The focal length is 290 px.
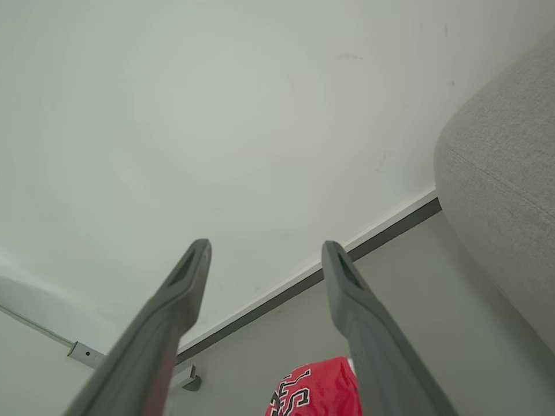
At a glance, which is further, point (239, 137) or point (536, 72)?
point (239, 137)

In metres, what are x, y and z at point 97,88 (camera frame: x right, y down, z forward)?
(-0.366, -0.243, 0.573)

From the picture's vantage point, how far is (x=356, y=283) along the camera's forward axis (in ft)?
0.297

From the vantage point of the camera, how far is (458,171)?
337mm

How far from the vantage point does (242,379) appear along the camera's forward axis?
0.784 m

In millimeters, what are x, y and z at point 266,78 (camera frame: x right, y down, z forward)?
(-24, -254, 573)

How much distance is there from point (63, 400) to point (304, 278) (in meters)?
0.742

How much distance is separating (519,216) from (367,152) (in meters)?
0.425

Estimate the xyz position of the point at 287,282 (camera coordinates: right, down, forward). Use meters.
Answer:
(0.027, 0.227, 0.840)

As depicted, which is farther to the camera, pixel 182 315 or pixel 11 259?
pixel 11 259

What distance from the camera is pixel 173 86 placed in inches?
22.64

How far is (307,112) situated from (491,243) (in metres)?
0.422

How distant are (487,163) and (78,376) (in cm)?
106.9

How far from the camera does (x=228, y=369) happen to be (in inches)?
33.67

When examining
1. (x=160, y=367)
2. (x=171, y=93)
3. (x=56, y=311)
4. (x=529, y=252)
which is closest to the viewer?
(x=160, y=367)

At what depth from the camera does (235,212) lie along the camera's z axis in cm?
72.3

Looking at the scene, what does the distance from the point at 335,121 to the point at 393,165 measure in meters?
0.177

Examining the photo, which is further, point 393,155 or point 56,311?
point 56,311

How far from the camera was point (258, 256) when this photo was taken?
0.799m

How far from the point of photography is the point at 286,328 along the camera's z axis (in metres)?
0.811

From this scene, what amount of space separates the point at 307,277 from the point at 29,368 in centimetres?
80.1

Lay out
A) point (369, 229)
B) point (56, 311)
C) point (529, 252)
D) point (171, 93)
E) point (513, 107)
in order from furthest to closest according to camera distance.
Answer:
1. point (56, 311)
2. point (369, 229)
3. point (171, 93)
4. point (513, 107)
5. point (529, 252)

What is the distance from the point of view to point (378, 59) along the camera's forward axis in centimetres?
55.8
